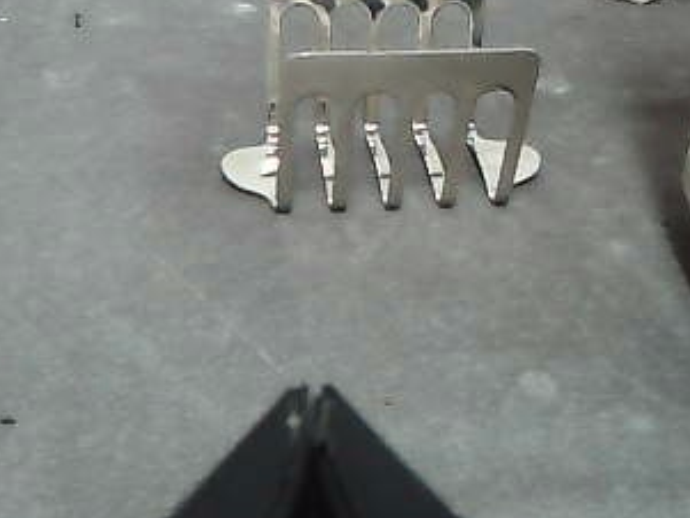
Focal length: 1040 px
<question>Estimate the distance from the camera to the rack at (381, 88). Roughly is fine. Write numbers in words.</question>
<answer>Thirty-two centimetres.</answer>
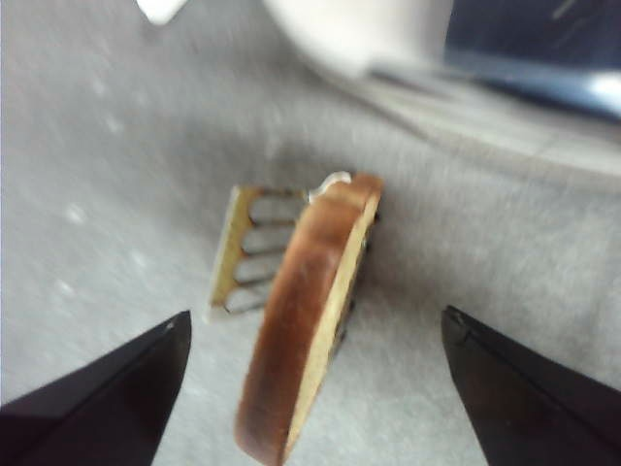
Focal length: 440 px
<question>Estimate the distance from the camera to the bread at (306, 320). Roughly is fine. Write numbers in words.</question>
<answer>Fourteen centimetres.</answer>
